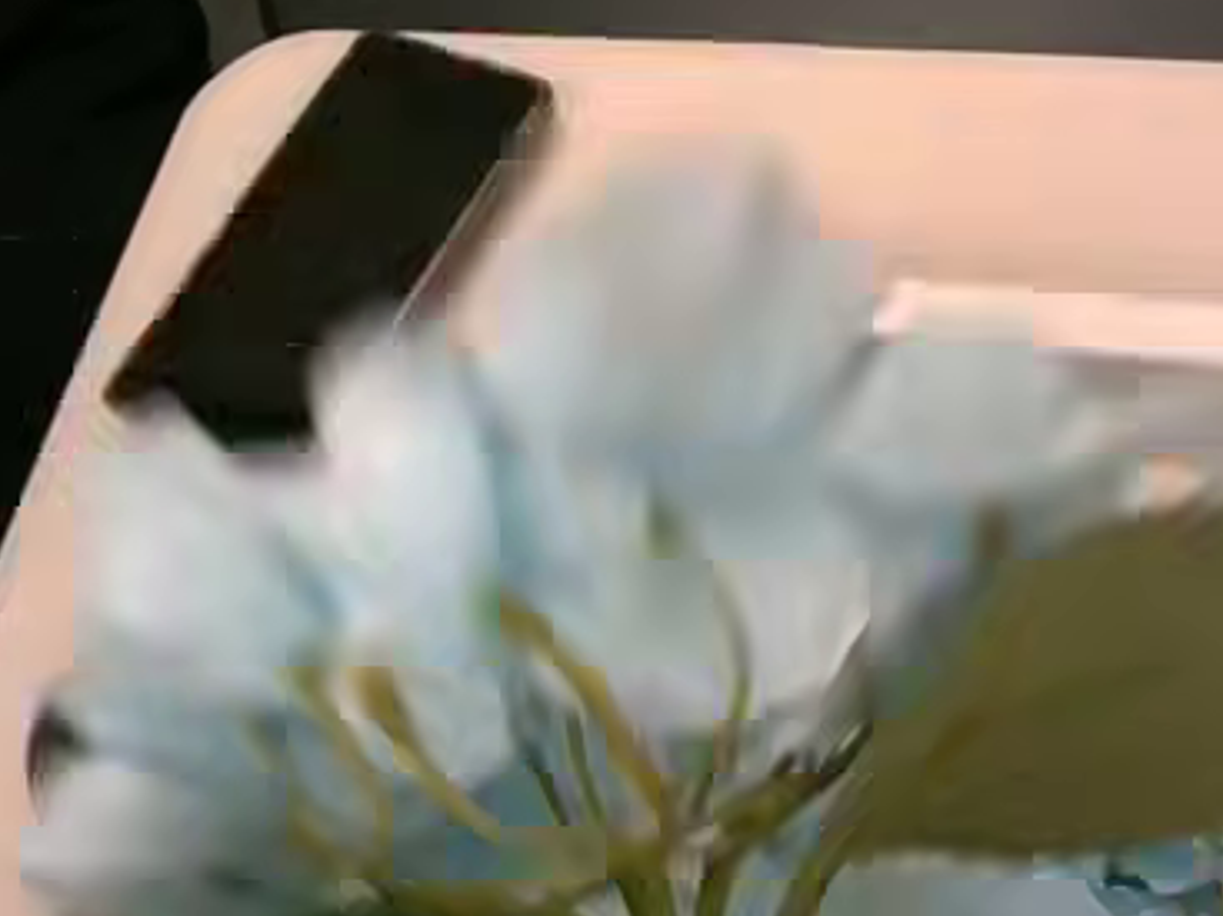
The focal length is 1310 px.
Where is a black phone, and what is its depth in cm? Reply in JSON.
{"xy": [328, 224], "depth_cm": 43.1}
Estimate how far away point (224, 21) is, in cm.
79.1
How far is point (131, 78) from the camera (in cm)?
67.3
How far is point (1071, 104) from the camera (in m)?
0.43
